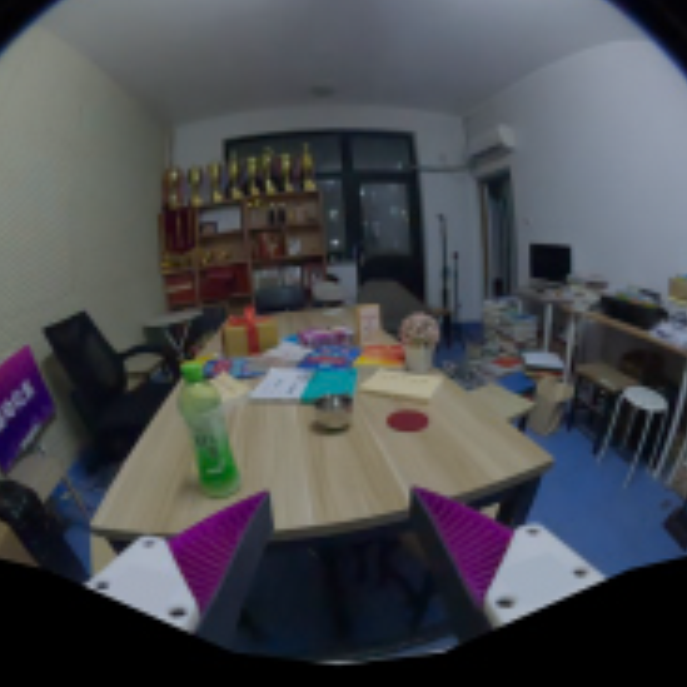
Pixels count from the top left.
The depth at the spot at (429, 279) is 385.5 cm.
Of the gift box at (249, 335) and the green plastic bottle at (208, 429), the one sitting further away is the gift box.
Going straight from the gift box at (249, 335) to the green plastic bottle at (208, 429) covers 69.8 cm.
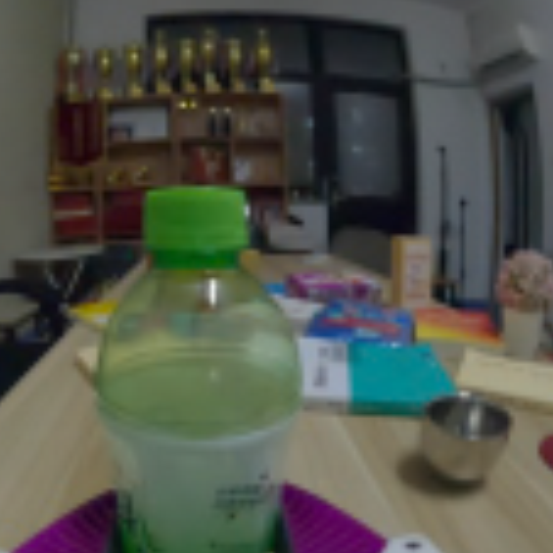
The depth at the spot at (247, 139) is 303.0 cm.
Of the capped green bottle at (198, 437) and the spot at (369, 222), the one sitting further away is the spot at (369, 222).
Going straight from the capped green bottle at (198, 437) to the spot at (291, 149) covers 340.1 cm.
